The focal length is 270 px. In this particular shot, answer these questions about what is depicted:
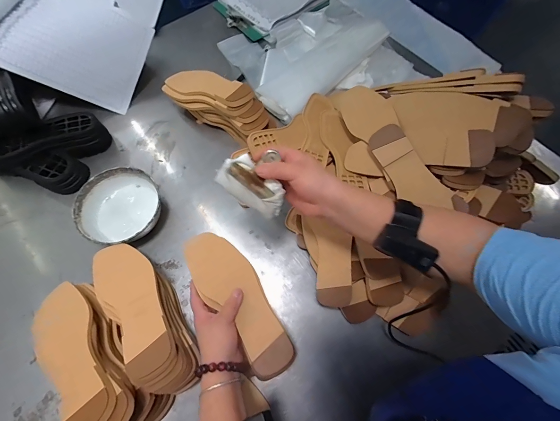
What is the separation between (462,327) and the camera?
1.630 feet

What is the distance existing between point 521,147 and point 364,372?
44.6cm

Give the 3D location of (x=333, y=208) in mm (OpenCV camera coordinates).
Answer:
(70, -2, 352)

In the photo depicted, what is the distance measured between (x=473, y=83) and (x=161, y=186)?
62.2cm

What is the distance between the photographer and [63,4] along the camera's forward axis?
1.805 feet

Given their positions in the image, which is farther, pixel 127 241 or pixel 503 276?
pixel 127 241

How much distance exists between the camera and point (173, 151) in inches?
24.14

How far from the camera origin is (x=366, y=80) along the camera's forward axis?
665 millimetres

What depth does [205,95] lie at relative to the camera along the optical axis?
557mm

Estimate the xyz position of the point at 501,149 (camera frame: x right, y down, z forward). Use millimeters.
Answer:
(369, -102, 445)

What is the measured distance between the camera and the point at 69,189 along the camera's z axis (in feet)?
1.819

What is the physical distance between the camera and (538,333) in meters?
0.243

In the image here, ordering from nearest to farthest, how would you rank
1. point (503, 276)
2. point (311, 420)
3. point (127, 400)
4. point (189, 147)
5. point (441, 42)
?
point (503, 276)
point (127, 400)
point (311, 420)
point (189, 147)
point (441, 42)

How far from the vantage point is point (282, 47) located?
0.699 metres

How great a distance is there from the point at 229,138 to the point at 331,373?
20.70 inches

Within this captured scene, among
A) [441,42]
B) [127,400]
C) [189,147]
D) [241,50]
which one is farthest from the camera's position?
[441,42]

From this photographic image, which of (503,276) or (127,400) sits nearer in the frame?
(503,276)

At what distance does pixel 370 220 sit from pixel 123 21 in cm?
65.6

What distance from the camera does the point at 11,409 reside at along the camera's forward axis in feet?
1.423

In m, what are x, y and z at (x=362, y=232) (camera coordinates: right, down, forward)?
(0.109, 0.030, 0.353)

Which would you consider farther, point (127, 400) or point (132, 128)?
point (132, 128)

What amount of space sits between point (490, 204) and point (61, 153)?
803 mm

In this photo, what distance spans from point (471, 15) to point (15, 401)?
177.5 cm
